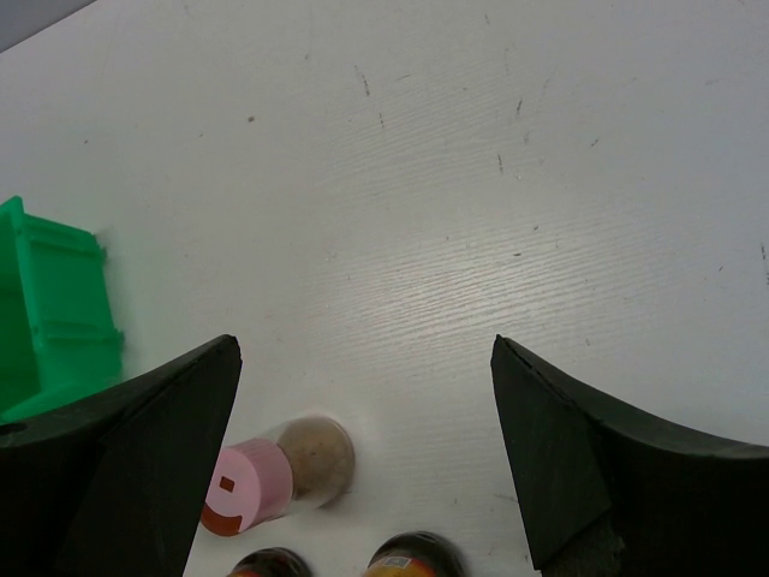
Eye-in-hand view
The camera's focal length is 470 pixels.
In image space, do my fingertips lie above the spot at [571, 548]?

yes

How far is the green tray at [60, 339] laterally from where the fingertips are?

0.256 m left

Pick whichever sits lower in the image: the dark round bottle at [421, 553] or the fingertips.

the dark round bottle at [421, 553]

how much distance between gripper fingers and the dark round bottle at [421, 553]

0.198 m

